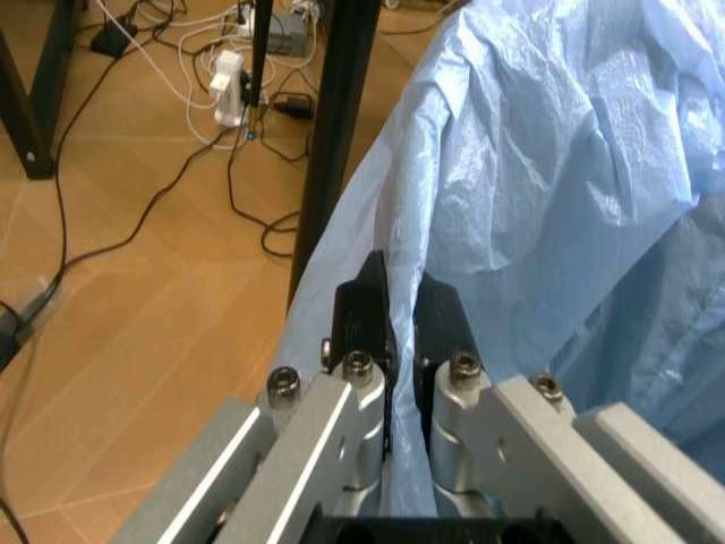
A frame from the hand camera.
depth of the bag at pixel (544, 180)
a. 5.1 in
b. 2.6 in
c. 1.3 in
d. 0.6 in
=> a
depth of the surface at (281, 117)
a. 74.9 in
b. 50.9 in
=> b
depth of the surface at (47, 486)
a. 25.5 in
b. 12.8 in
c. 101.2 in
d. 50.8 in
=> a
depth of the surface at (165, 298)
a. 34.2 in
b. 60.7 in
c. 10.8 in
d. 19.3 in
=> a
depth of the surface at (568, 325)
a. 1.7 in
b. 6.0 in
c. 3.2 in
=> b
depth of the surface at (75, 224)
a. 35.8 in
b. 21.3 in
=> a
